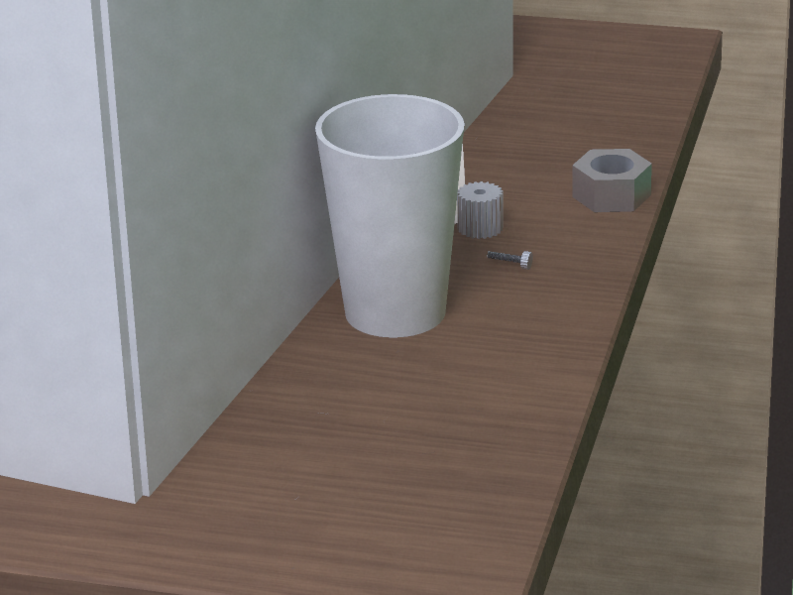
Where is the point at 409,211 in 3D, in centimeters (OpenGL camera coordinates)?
(0.7, 4.3, -133.5)

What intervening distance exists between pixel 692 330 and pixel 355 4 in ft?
2.80

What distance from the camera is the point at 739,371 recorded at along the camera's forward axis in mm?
2193

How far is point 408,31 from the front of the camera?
1473 mm

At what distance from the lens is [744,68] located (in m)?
2.06

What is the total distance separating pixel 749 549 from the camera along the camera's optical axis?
7.465ft

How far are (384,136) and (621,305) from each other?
153mm

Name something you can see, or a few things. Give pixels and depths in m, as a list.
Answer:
- gear (480, 209): 1.462 m
- bolt (522, 259): 1.433 m

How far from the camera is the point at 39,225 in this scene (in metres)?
1.19

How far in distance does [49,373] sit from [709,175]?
3.215 feet

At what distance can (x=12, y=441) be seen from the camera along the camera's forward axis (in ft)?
4.14

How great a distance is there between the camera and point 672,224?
2.14 metres

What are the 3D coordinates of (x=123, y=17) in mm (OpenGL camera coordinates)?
(-117, 120, -1148)

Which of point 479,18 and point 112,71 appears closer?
point 112,71

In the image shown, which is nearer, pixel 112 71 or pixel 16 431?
pixel 112 71

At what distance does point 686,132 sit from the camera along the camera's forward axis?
158.3cm

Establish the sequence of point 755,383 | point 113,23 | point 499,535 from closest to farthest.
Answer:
point 113,23 → point 499,535 → point 755,383

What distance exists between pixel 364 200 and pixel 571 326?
134mm
